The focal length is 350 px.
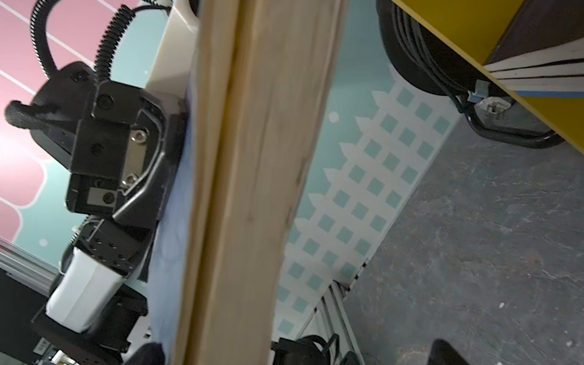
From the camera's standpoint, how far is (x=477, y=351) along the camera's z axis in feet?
1.281

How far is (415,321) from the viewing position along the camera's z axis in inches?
19.66

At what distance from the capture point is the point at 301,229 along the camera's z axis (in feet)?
2.510

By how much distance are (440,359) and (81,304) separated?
40.7 cm

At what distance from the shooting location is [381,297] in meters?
0.603

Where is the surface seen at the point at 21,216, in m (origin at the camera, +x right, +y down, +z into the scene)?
(-0.543, 0.063, 0.709)

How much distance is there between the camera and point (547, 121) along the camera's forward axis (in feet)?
1.090

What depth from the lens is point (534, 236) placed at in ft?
1.296

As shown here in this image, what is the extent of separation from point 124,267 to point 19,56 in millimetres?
571

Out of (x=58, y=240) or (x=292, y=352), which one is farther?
(x=58, y=240)

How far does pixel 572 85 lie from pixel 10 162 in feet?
2.857

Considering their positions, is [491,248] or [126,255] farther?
[491,248]

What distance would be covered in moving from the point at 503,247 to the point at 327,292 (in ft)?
1.431

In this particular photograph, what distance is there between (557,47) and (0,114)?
2.804 ft

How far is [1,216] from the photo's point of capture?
0.705 metres

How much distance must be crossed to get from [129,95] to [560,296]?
0.406 metres

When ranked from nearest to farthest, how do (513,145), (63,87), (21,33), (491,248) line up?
(63,87), (491,248), (513,145), (21,33)

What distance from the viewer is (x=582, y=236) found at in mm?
347

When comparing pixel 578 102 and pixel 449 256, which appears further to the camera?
pixel 449 256

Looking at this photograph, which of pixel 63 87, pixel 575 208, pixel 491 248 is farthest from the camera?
pixel 491 248

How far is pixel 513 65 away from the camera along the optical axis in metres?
0.270

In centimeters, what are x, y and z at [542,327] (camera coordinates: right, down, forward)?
(24.2, 13.0, 34.0)

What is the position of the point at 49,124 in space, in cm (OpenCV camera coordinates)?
(-17.6, -4.0, 25.4)
